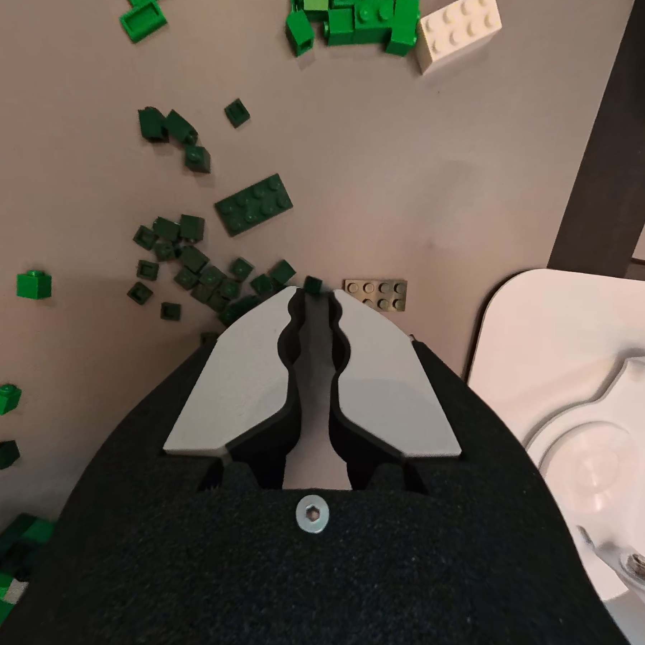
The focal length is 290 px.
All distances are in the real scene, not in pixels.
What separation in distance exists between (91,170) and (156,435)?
0.123 m

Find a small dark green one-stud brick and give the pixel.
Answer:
[312,285]

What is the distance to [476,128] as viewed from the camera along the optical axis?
0.136m

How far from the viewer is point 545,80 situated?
13.4 centimetres

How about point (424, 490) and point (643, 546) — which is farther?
point (643, 546)

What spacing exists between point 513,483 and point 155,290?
5.82 inches

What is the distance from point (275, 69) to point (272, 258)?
0.260 feet

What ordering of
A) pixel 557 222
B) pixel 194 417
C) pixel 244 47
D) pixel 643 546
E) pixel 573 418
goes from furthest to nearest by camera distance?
1. pixel 643 546
2. pixel 573 418
3. pixel 557 222
4. pixel 244 47
5. pixel 194 417

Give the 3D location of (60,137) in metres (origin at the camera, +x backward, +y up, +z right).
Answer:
(-0.116, 0.078, -0.110)

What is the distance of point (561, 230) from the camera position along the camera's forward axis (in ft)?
0.503

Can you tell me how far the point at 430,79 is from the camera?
12.8cm

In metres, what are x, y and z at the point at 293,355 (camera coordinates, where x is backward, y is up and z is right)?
(-0.105, -0.012, -0.011)

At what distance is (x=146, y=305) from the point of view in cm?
13.7

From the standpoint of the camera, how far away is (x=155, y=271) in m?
0.131

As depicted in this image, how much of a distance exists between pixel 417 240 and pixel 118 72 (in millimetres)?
148

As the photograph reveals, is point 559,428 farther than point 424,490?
Yes

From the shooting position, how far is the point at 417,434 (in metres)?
0.068

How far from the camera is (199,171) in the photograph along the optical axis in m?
0.125
